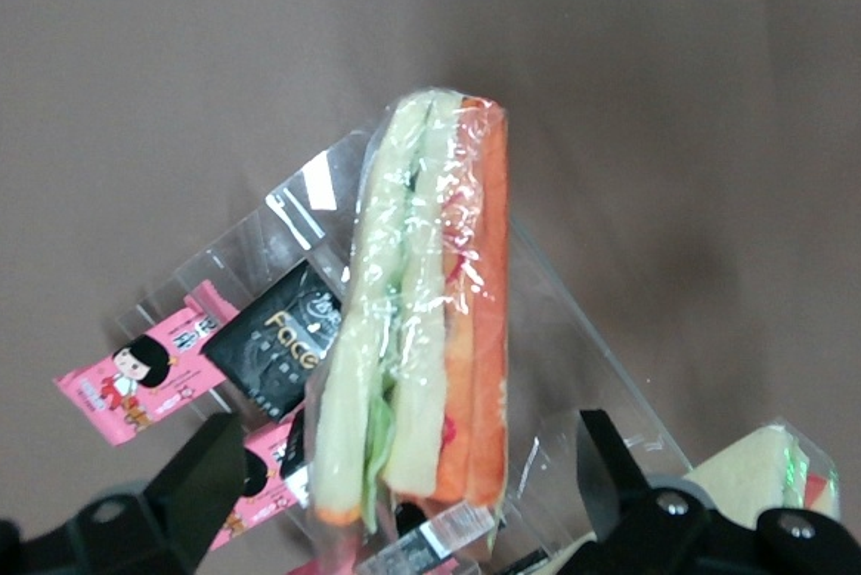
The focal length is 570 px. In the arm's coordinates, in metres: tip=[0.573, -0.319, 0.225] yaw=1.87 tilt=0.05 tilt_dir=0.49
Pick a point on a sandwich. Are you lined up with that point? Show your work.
Sandwich: at (414, 325)
Going straight down, the gripper lands at: (415, 416)
Gap right in the image ≈ 0.000 m
Gap up in the image ≈ 0.023 m
Image right, in the arm's axes = (cos(yaw), sin(yaw)) = (cos(1.87), sin(1.87)) = (-0.295, 0.956)
Image up, in the arm's axes = (-sin(yaw), cos(yaw)) = (-0.956, -0.295)
Move = gap right × image right + gap up × image up = 0.000 × (-0.295, 0.956) + 0.023 × (-0.956, -0.295) = (-0.022, -0.007) m
New position = tip + move = (0.573, -0.319) + (-0.022, -0.007) = (0.551, -0.326) m
Distance to move = √((-0.022)² + (-0.007)²) = 0.023 m
Lined up (within 0.02 m)? 0.023 ≥ 0.02, so no
